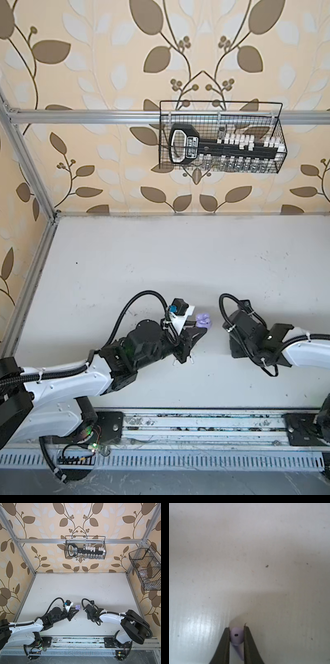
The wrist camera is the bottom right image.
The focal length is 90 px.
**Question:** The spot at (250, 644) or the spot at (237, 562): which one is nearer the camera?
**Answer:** the spot at (250, 644)

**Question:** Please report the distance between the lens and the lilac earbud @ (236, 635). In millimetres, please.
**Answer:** around 92 mm

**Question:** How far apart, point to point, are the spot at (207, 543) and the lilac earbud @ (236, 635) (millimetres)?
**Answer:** around 97 mm

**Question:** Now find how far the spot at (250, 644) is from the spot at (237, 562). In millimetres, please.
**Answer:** around 73 mm

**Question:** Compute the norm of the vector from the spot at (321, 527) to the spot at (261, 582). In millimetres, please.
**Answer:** around 89 mm

